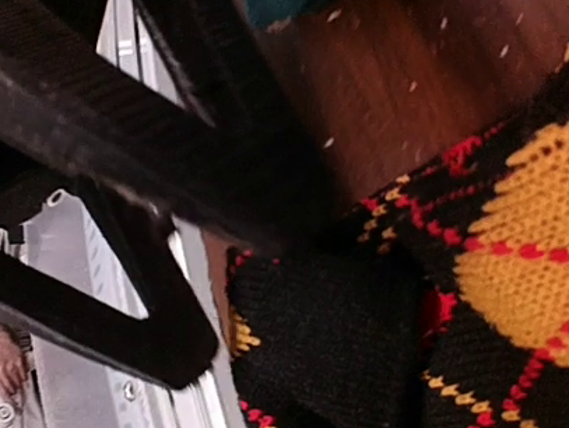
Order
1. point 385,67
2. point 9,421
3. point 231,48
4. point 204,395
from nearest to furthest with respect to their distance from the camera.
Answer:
1. point 231,48
2. point 385,67
3. point 204,395
4. point 9,421

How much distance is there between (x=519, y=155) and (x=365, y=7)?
2.23 inches

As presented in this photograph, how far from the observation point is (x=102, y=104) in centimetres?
4.7

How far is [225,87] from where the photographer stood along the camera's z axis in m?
0.062

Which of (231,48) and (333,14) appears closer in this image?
(231,48)

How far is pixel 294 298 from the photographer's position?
0.083m

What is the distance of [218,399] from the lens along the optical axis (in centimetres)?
15.2

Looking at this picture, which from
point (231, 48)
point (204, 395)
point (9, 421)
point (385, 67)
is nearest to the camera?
point (231, 48)

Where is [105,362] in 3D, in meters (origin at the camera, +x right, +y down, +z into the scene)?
(-0.034, 0.028, 0.083)

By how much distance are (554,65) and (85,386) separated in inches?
13.28

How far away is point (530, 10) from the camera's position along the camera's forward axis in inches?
2.67

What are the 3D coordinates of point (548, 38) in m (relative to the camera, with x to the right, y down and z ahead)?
(0.043, -0.029, 0.066)

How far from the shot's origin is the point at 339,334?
7.8 cm

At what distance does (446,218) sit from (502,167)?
0.012m

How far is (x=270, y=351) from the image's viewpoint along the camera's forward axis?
0.086 metres

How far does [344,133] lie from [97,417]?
273 mm

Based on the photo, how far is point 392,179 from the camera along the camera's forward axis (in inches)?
3.67

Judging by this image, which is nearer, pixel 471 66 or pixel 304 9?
pixel 471 66

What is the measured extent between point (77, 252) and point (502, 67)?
11.29 inches

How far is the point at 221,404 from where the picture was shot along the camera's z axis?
0.496 feet

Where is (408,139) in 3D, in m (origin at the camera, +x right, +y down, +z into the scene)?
(0.024, -0.015, 0.090)

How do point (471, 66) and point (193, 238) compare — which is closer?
point (471, 66)
